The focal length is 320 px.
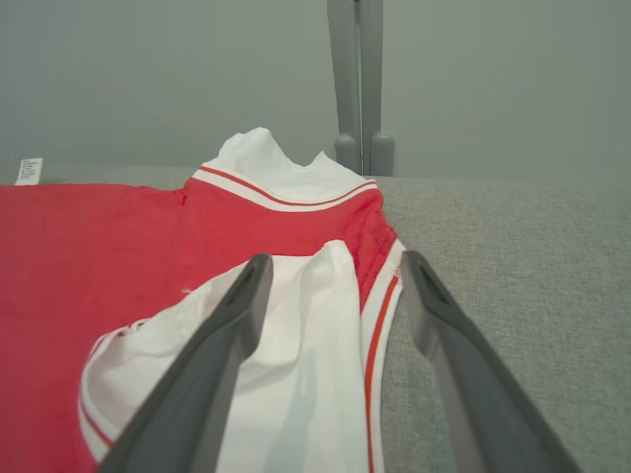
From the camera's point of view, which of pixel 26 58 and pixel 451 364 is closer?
pixel 451 364

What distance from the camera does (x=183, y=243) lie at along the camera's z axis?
9.09 inches

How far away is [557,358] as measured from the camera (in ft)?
0.504

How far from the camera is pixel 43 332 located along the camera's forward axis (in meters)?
0.190

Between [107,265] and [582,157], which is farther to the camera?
[582,157]

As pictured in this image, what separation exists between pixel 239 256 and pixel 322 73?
15.58 inches

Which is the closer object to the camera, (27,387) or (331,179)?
(27,387)

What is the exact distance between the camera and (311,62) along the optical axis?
19.52 inches

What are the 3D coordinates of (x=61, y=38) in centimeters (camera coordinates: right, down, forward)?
(-44.6, -34.8, 55.7)

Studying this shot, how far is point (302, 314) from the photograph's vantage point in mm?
173

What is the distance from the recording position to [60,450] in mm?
144

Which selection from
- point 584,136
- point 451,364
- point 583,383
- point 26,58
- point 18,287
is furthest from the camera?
point 26,58

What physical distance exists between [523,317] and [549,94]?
434 mm

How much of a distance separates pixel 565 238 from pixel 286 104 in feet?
1.528

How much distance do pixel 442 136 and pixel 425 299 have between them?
0.520 meters

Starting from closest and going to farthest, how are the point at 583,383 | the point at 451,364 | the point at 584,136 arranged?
the point at 451,364 < the point at 583,383 < the point at 584,136

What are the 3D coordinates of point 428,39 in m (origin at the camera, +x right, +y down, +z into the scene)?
(0.156, -0.274, 0.440)

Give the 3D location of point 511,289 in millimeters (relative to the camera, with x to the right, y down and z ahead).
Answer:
(114, 31, 184)

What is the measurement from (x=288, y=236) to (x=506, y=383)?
17.7cm

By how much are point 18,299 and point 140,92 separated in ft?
1.688

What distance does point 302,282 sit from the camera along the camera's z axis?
0.182 meters

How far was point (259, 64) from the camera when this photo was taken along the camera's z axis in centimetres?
51.5

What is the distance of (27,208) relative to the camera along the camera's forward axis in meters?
0.294
